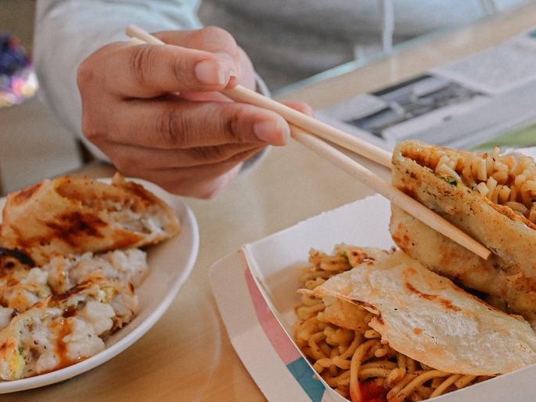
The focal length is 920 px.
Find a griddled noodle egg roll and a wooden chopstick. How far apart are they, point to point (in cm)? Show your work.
Griddled noodle egg roll: pixel (508, 223), depth ≈ 34.2 cm
Wooden chopstick: pixel (335, 156), depth ≈ 39.0 cm
Offset across the image ≈ 7.4 cm
Depth offset = 39.0 − 34.2 = 4.8 cm
Total distance = √(offset across the image² + depth offset²) = √(7.4² + 4.8²) = 8.8 cm
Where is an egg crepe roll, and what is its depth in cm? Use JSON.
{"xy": [435, 319], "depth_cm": 34.8}
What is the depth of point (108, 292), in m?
0.396
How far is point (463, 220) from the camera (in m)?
0.357
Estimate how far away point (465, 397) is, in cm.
32.5
